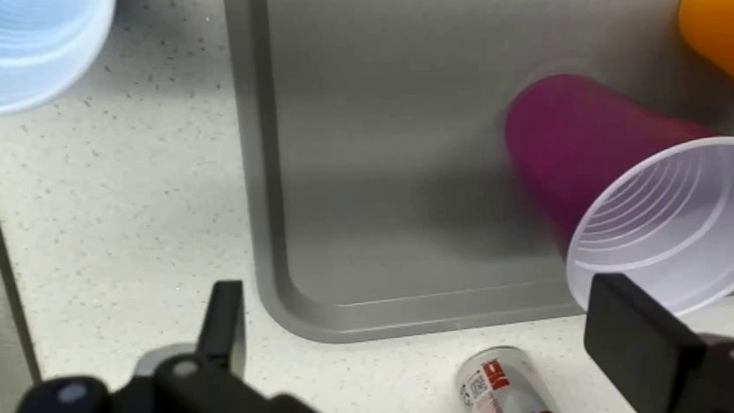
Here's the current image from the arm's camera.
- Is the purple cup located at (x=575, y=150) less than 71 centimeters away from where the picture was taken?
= yes
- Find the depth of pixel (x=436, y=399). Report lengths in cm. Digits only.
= 48.2
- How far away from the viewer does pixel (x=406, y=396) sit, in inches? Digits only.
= 18.6
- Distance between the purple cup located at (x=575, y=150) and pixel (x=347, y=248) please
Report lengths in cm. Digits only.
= 14.7
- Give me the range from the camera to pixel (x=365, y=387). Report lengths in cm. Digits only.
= 46.3
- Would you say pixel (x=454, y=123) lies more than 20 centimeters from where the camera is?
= yes
